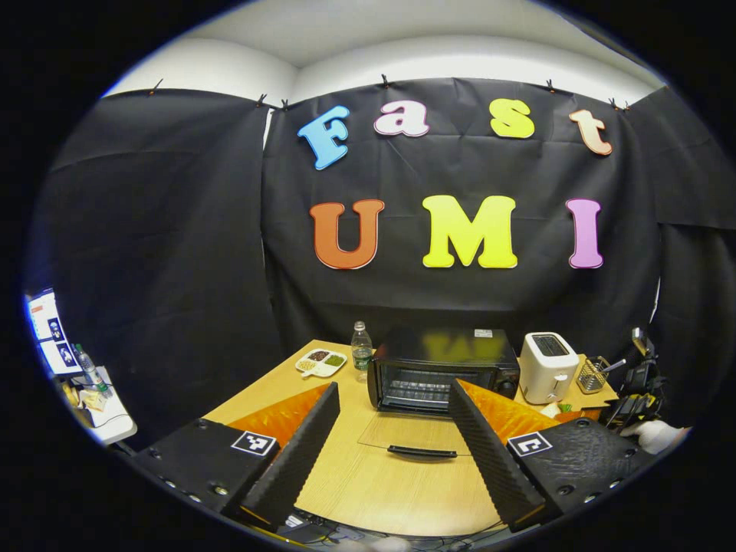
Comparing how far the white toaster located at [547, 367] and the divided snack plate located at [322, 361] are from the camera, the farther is the divided snack plate.
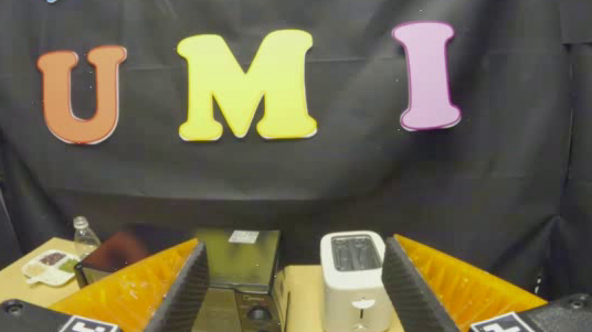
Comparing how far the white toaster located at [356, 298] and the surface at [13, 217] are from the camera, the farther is the surface at [13, 217].
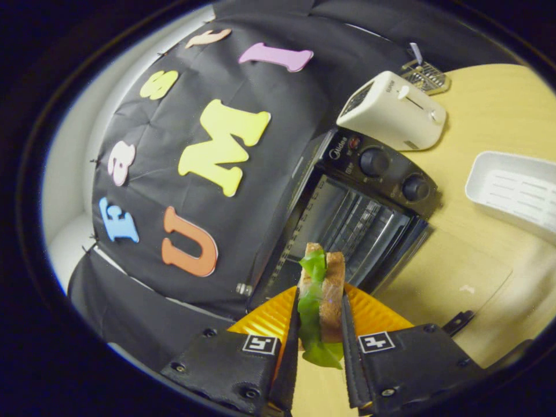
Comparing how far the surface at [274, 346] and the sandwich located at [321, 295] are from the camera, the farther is the sandwich located at [321, 295].
